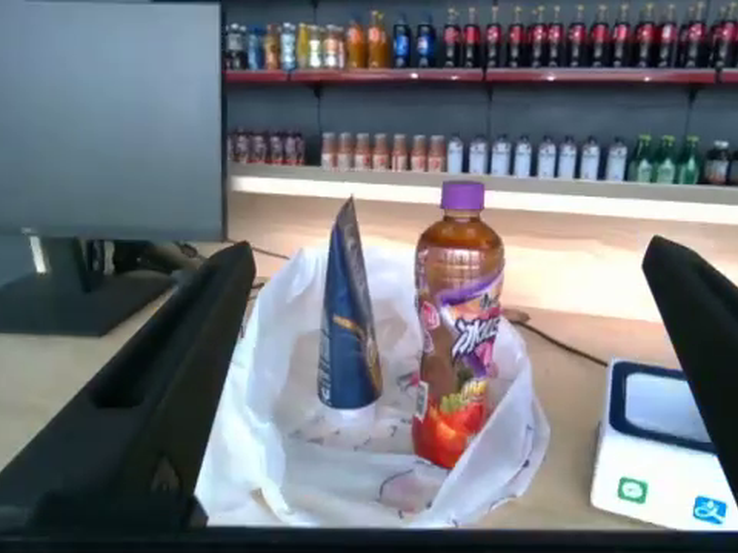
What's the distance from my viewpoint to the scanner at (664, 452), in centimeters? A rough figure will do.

About 31 centimeters.

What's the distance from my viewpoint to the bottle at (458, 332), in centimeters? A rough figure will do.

About 34 centimeters.

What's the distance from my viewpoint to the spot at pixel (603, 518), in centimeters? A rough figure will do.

About 33 centimeters.

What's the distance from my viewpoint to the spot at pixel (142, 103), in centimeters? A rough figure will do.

About 63 centimeters.

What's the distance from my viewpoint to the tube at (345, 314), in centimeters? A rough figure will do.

About 38 centimeters.

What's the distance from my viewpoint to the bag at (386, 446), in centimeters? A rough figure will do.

About 41 centimeters.

